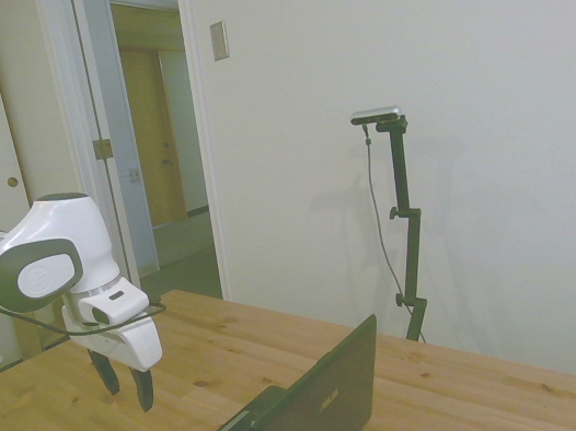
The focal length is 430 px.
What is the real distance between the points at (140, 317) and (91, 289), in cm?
7.8
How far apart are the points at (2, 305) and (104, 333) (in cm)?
15.9
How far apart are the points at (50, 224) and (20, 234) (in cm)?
3.7
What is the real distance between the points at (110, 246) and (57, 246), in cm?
8.8
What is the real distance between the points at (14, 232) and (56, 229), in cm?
4.8
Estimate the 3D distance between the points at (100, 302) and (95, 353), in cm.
15.0
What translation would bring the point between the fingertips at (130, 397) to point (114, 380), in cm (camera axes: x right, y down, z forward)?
-3.3, -2.2, 2.1
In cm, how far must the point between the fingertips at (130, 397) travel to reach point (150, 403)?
4.8
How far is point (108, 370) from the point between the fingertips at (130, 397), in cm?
5.8
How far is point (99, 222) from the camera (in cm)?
59.0
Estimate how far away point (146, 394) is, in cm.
65.7
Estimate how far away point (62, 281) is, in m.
0.536
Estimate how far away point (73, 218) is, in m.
0.561
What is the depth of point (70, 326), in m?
0.695
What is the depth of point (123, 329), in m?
0.576
